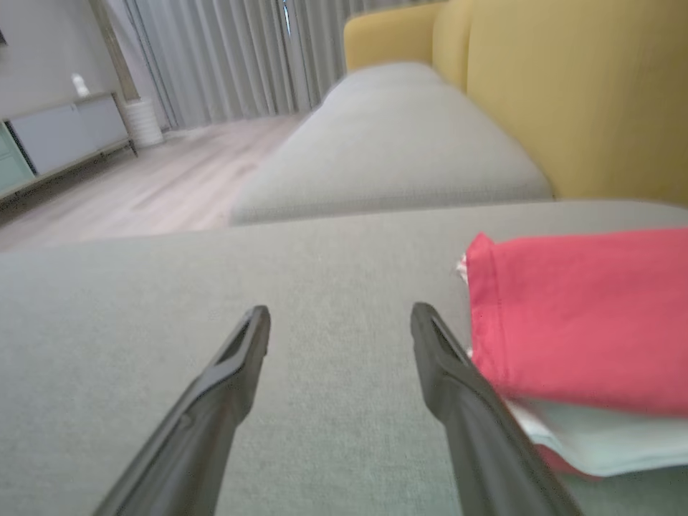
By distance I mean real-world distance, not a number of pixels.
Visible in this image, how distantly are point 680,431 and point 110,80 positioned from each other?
3.87m

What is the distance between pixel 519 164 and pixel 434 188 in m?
0.15

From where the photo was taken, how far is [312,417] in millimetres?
185

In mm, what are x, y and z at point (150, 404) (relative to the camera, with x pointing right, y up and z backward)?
(-117, -89, -203)

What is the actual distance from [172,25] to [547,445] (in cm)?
420.7

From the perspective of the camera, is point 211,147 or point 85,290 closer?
point 85,290

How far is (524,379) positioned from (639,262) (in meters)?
0.10

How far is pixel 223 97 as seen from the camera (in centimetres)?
358.2

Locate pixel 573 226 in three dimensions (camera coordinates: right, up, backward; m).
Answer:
(0.217, 0.030, -0.339)

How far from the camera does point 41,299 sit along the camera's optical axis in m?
0.33

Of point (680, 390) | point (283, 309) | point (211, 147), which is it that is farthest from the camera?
point (211, 147)

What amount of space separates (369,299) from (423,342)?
172 mm

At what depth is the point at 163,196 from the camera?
1840mm

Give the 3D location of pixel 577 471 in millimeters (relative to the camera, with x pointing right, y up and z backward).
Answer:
(102, -93, -146)

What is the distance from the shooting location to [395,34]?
238.1 cm

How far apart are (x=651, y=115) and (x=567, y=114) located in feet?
0.42

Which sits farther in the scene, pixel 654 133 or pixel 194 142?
pixel 194 142

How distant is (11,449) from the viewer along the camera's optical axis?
189 millimetres

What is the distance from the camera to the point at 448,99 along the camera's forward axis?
1045 millimetres

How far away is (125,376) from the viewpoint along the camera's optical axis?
22.5 centimetres

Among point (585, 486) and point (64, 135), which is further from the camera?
point (64, 135)

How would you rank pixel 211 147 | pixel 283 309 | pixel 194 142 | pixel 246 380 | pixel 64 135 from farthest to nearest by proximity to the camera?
pixel 194 142, pixel 211 147, pixel 64 135, pixel 283 309, pixel 246 380

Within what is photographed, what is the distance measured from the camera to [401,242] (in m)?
0.34
